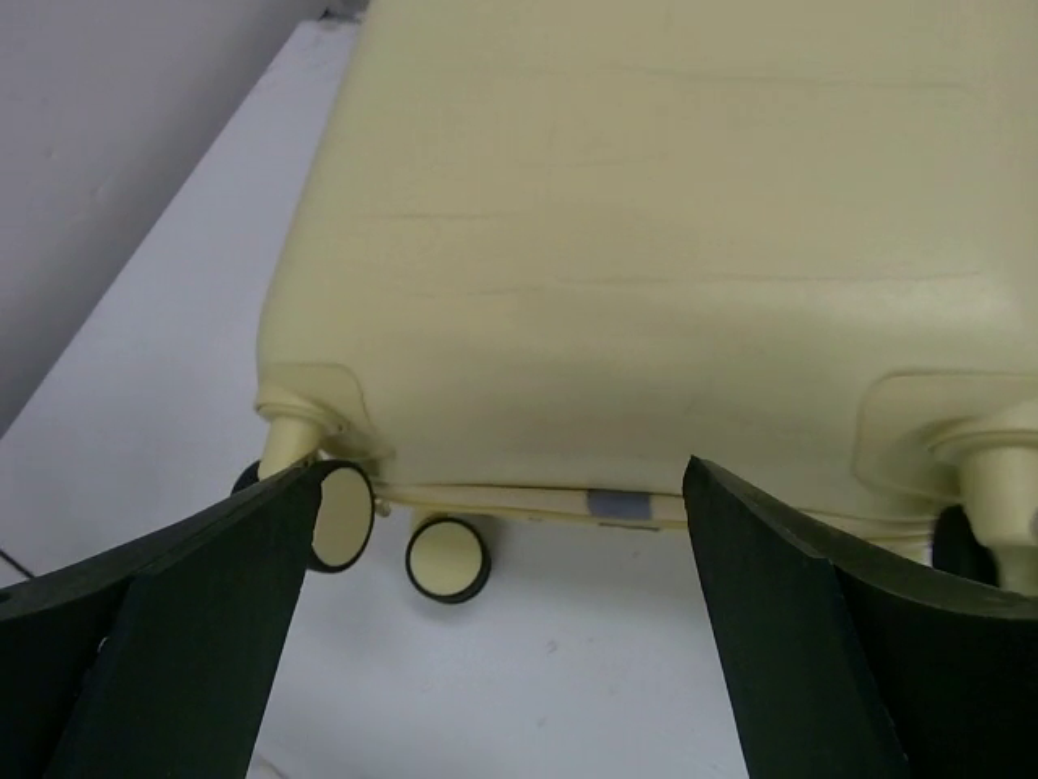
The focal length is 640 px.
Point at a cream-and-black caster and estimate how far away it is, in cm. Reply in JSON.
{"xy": [344, 523], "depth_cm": 31.1}
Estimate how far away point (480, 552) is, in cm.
41.7
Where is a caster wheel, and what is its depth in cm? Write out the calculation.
Pixel: (448, 555)
Endpoints: (406, 560), (490, 560)
Size in pixels = 490 - 406 = 84 px
Physical size ~ 5.5 cm
Distance = focal length * physical size / size in pixels = 640 * 5.5 / 84 = 41.9 cm
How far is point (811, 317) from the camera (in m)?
0.224
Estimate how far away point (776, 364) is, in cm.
23.1
